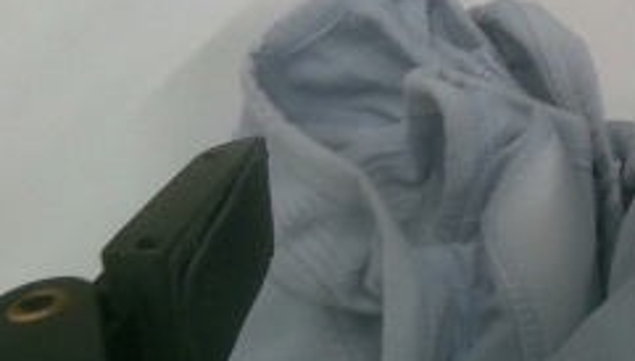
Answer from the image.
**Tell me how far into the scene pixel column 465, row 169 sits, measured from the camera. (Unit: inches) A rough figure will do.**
The depth is 6 inches.

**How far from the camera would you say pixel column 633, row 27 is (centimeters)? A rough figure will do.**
Maybe 27 centimeters.

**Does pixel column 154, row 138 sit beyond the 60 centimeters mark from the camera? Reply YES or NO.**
NO.

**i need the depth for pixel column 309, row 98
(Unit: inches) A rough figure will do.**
That's 8 inches.

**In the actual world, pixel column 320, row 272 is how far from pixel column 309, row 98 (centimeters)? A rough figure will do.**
My estimate is 6 centimeters.

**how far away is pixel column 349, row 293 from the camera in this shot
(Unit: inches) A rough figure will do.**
Somewhere near 7 inches.

